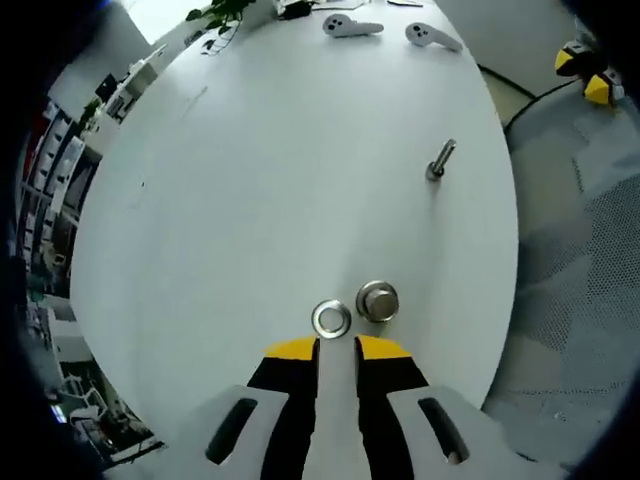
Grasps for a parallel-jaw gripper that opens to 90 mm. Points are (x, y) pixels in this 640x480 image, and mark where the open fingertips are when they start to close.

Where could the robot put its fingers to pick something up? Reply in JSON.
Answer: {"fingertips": [[363, 326], [394, 280]]}

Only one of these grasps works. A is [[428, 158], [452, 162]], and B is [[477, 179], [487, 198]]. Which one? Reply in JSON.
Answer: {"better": "A", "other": "misses"}

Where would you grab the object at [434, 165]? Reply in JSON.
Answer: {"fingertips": [[426, 151], [455, 170]]}

